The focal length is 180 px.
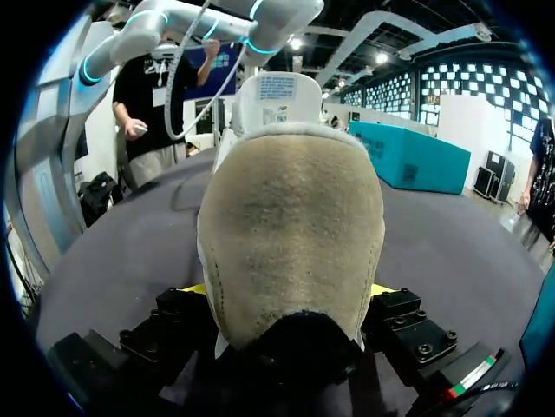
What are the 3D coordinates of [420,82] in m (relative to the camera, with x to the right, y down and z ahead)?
(4.502, -4.526, 3.811)

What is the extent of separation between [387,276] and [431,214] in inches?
8.45

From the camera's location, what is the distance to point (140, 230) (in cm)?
20.3

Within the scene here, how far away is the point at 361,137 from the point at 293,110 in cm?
47.4

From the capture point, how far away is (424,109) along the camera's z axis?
4.15 metres

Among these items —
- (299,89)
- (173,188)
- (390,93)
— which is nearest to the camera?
(299,89)

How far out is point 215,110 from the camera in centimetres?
332.1

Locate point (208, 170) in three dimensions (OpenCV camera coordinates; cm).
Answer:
(-22.2, -11.7, 45.7)

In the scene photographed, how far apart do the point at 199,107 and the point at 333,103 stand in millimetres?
4594

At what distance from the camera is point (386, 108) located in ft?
17.46

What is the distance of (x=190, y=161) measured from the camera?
0.58m

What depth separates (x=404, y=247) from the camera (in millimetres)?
192

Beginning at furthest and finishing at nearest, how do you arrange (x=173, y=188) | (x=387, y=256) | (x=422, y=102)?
(x=422, y=102) > (x=173, y=188) > (x=387, y=256)

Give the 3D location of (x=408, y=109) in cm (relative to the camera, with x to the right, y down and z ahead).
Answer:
(411.7, -359.8, 460.7)

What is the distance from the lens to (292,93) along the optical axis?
134 mm

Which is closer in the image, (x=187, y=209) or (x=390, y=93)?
(x=187, y=209)

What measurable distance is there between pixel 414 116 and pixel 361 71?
2620 millimetres

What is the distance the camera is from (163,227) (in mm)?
216

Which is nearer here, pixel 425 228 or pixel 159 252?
pixel 159 252

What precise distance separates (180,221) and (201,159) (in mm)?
454

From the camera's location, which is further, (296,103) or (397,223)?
(397,223)

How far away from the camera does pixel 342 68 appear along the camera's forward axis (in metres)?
5.28

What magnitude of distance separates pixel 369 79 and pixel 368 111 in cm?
168.8
